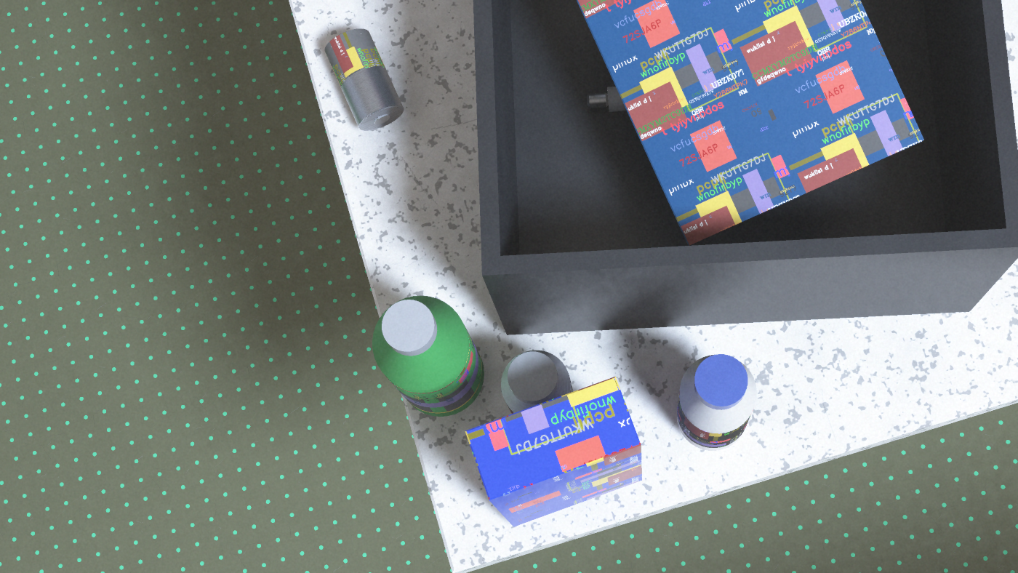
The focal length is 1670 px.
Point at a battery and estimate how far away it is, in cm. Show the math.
Position in the image: (363, 79)
Edge pixels: (343, 32), (384, 125)
Size in the image = sqrt((384 - 343)^2 + (125 - 32)^2) = 102 px
Real size: about 6.8 cm
Depth = focal length * real size / size in the image = 1670 * 6.8 / 102 = 111.3 cm
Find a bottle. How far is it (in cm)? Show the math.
Position in the image: (534, 379)
Edge pixels: (501, 389), (564, 366)
Size in the image = sqrt((564 - 501)^2 + (389 - 366)^2) = 67 px
Real size: about 4.1 cm
Depth = focal length * real size / size in the image = 1670 * 4.1 / 67 = 102.2 cm
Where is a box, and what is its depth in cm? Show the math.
Position in the image: (558, 452)
Edge pixels: (483, 481), (634, 426)
Size in the image = sqrt((634 - 483)^2 + (481 - 426)^2) = 161 px
Real size: about 8.7 cm
Depth = focal length * real size / size in the image = 1670 * 8.7 / 161 = 90.2 cm
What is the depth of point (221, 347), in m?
1.86
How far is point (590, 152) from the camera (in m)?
1.12
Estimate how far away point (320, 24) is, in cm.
115.6
